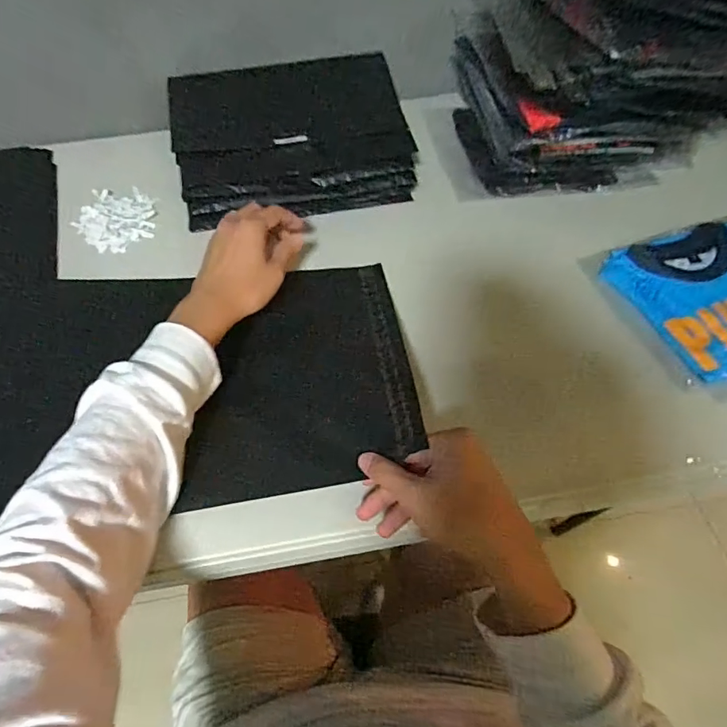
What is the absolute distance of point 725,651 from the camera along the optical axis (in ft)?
3.921

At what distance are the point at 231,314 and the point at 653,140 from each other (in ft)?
1.833

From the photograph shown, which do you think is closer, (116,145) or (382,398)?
(382,398)

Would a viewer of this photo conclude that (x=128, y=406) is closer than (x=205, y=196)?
Yes

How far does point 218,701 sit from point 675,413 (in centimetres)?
54.3

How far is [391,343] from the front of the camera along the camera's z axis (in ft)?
1.566

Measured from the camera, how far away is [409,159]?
61.7 centimetres

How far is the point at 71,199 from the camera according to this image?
0.590 metres

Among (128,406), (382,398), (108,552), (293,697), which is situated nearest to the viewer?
(108,552)

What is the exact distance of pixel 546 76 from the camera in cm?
56.3

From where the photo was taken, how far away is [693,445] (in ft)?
1.684

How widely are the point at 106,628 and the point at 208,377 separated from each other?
0.207 meters

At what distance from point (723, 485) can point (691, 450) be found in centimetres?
83.1

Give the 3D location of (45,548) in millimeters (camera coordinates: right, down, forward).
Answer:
(-190, 110, 258)

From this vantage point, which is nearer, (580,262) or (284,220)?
(284,220)

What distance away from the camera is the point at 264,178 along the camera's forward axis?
581 mm

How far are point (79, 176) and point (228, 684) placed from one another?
2.083 ft

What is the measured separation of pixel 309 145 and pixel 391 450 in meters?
0.406

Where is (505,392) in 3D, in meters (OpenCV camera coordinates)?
(0.162, 0.038, 0.610)

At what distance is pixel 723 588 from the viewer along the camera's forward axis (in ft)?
3.903

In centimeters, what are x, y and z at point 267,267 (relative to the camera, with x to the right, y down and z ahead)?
(-9.8, -9.1, 47.4)

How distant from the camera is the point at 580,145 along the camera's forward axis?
65.6 cm

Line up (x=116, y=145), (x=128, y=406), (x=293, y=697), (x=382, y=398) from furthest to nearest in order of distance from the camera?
(x=116, y=145) → (x=293, y=697) → (x=382, y=398) → (x=128, y=406)
